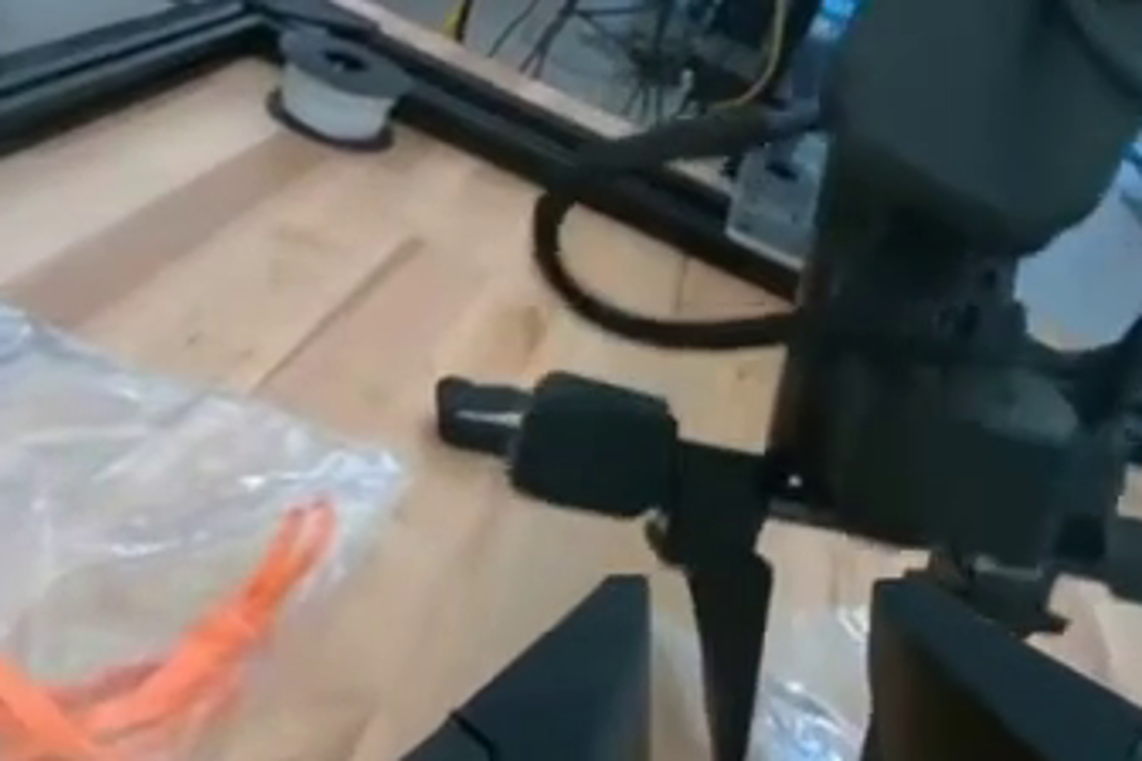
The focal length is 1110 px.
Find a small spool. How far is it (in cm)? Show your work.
Pixel: (334, 100)
Edge pixels: (282, 74), (389, 110)
Size in pixels = √((389 - 282)² + (110 - 74)²) = 113 px
True size ≈ 5.5 cm
Distance from the camera = focal length × true size / size in pixels = 1110 × 5.5 / 113 = 54.0 cm
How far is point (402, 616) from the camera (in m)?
0.321
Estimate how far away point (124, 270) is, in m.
0.402
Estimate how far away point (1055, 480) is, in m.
0.230
